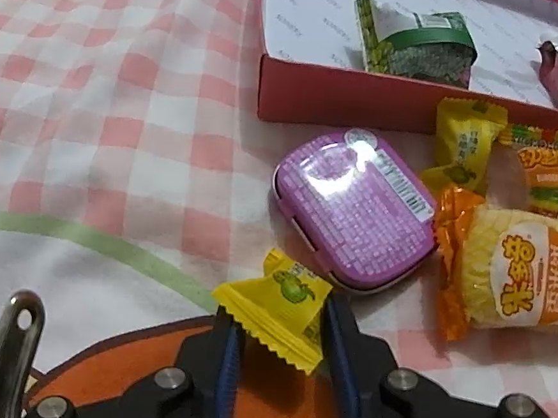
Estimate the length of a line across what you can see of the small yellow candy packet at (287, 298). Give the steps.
Actual size ≈ 2.4 cm
Endpoints: (257, 340), (310, 269)
Size in the image = √((310 − 257)² + (340 − 269)²) = 89 px
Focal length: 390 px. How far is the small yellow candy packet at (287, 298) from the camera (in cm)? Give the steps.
Distance = focal length × actual size ÷ size in the image = 390 × 2.4 ÷ 89 = 10.5 cm
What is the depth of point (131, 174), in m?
0.135
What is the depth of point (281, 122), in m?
0.160
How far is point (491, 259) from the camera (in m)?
0.109
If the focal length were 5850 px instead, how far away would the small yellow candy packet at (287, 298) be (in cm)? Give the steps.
Distance = focal length × actual size ÷ size in the image = 5850 × 2.4 ÷ 89 = 157.8 cm
